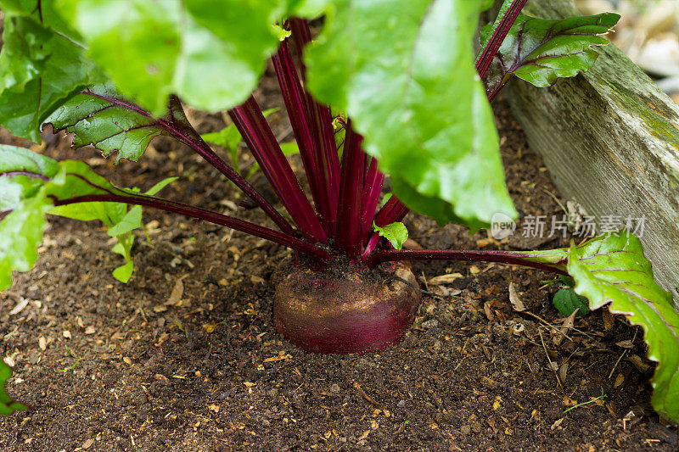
Depth of the surface at (610, 151) from the viewer, in mm? Answer: 472 mm.
Check: the plant stem at pixel (204, 217) nearer than 800 mm to camera? Answer: Yes.
Depth to the beetroot at pixel (346, 309), please. Use mm. Answer: 452 mm.
I need to know which is nearer the camera, the surface at (645, 302) or the beet leaf at pixel (546, 50). Answer: The surface at (645, 302).
For this image, determine the depth of the surface at (660, 180). Use mm. Answer: 430 mm.
What is the depth value of the surface at (62, 371), in mm? Answer: 472 mm.
